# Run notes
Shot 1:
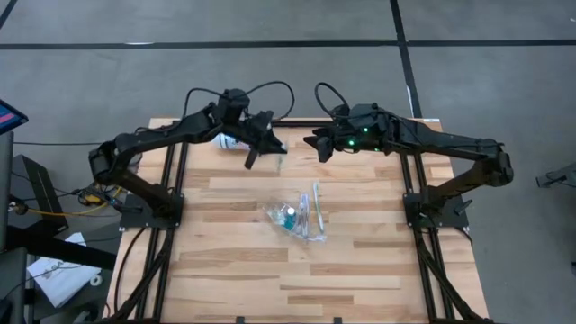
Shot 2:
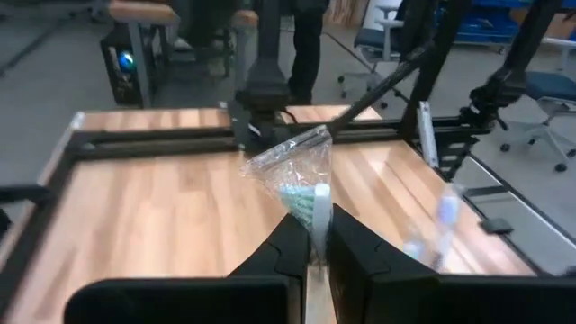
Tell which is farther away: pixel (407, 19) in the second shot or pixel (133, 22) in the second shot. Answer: pixel (407, 19) in the second shot
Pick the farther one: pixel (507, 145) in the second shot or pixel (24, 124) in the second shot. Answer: pixel (507, 145) in the second shot
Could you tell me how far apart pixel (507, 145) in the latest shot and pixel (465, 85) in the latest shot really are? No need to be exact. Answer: 4 ft
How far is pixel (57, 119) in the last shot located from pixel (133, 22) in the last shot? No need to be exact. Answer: 4 ft
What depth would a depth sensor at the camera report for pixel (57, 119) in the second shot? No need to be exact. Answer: 7 ft
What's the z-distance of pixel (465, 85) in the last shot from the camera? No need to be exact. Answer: 11 ft
